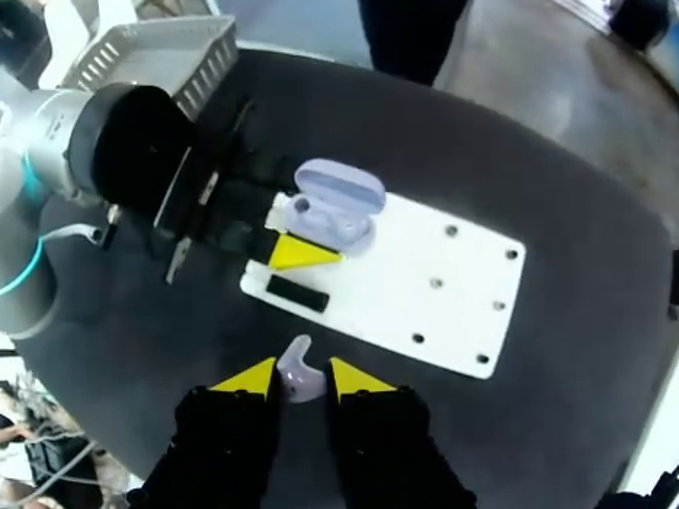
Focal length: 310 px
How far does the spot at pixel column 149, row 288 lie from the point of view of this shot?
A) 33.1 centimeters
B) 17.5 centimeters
A

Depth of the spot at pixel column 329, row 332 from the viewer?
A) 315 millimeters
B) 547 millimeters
A

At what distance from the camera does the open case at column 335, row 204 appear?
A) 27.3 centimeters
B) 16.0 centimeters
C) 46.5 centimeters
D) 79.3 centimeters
B

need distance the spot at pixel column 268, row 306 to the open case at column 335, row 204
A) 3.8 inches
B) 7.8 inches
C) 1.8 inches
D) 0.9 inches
B

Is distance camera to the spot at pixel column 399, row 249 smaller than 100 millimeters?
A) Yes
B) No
B

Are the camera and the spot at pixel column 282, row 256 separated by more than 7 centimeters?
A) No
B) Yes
B

